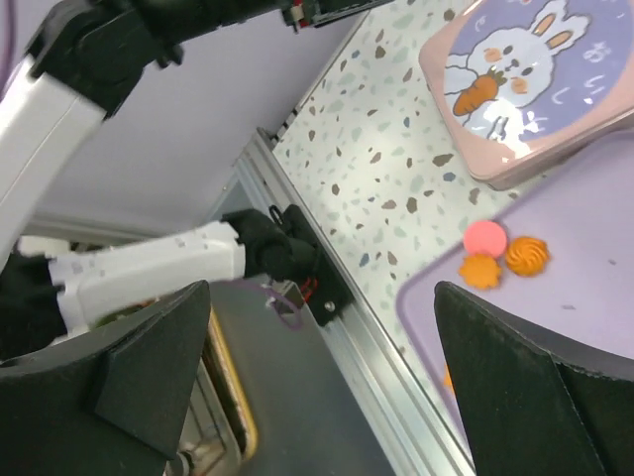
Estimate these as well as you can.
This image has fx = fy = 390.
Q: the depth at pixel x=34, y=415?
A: 0.060 meters
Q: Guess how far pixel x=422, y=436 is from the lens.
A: 0.445 meters
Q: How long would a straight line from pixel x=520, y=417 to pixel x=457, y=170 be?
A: 0.415 meters
